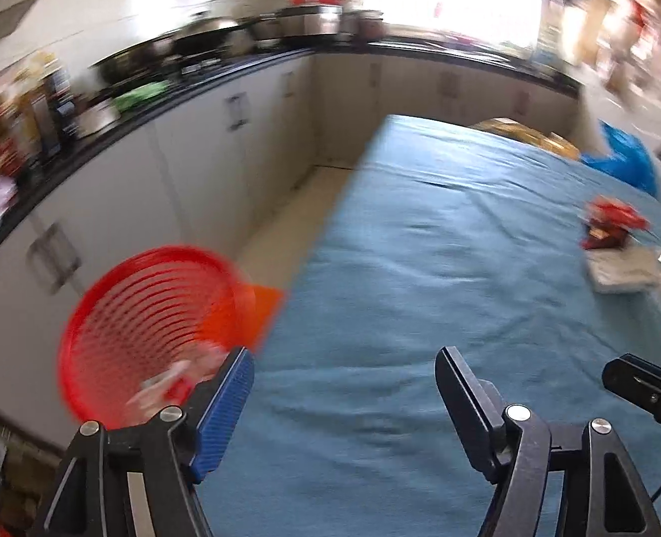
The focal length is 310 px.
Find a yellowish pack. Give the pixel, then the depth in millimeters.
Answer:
(522,129), 843 millimeters

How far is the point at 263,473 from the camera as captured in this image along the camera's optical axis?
0.155m

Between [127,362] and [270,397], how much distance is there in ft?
0.741

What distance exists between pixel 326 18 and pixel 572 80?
1.386 metres

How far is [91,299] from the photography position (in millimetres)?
255

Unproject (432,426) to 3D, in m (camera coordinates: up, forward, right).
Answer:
(-0.102, 0.173, 0.065)

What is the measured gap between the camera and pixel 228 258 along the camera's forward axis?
47.04 inches

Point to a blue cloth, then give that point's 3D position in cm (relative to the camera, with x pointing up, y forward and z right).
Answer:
[422,287], at (-1.7, 25.6, 7.9)

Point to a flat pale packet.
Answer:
(617, 275)

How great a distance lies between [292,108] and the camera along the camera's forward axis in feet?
4.424

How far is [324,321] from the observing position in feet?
0.769

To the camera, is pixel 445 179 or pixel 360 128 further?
pixel 360 128

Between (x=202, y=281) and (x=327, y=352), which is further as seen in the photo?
(x=202, y=281)

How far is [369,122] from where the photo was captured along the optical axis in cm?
158.6

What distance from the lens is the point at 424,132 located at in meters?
0.509

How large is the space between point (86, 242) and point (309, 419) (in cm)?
69.1

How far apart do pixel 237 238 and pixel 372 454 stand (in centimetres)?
116.5

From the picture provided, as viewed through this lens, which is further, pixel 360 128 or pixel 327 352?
pixel 360 128

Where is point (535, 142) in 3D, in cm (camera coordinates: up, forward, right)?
(43.4, 81.5, 69.0)

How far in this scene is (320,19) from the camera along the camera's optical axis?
4.071 feet
